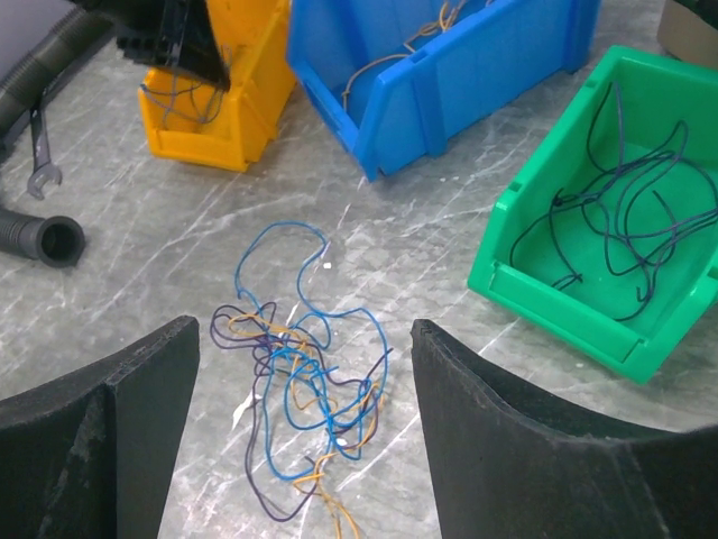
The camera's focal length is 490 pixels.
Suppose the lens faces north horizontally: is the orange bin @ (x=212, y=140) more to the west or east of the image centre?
West.
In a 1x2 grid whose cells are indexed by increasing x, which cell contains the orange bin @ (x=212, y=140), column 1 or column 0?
Column 0.
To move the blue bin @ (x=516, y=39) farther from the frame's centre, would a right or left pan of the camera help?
Left.
